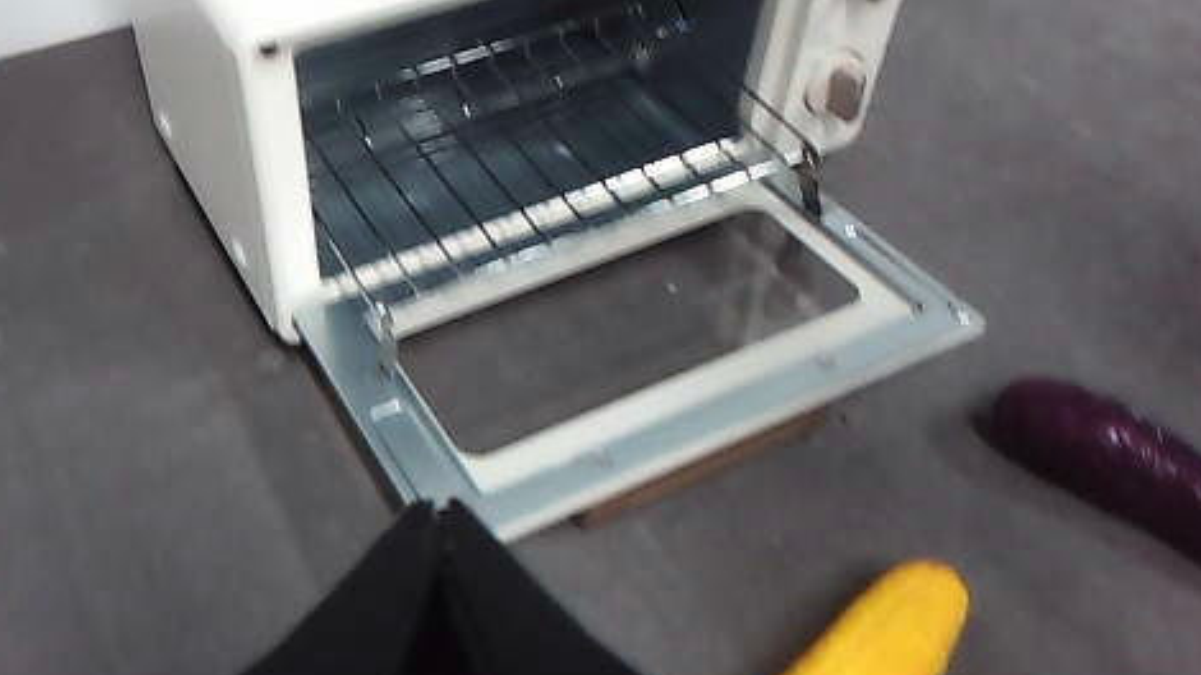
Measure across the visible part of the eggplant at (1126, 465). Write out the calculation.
Actual size ≈ 4.3 cm
Endpoints: (1104, 507), (1151, 422)
Size in the image = sqrt((1151 - 1104)^2 + (507 - 422)^2) = 97 px
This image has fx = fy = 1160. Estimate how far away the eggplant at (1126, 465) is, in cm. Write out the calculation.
Depth = focal length * actual size / size in the image = 1160 * 4.3 / 97 = 51.4 cm
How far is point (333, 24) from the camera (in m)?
0.457
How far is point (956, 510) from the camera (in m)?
0.531
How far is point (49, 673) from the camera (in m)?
0.482
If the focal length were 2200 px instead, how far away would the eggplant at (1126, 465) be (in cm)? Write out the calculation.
Depth = focal length * actual size / size in the image = 2200 * 4.3 / 97 = 97.5 cm
